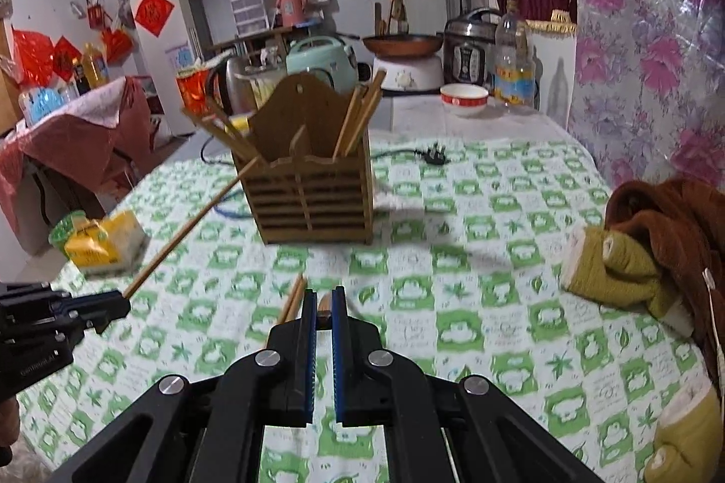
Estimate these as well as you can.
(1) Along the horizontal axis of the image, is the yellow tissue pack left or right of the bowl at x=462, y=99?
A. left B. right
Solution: A
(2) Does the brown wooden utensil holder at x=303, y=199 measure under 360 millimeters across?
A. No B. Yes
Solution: B
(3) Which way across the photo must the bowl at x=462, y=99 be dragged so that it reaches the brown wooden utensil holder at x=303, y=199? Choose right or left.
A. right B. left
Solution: B
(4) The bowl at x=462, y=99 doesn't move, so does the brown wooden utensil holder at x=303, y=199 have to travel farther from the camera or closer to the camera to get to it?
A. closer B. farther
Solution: B
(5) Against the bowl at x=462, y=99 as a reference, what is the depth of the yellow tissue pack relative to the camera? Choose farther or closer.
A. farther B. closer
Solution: B
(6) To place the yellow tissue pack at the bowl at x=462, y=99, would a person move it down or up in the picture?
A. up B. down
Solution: A
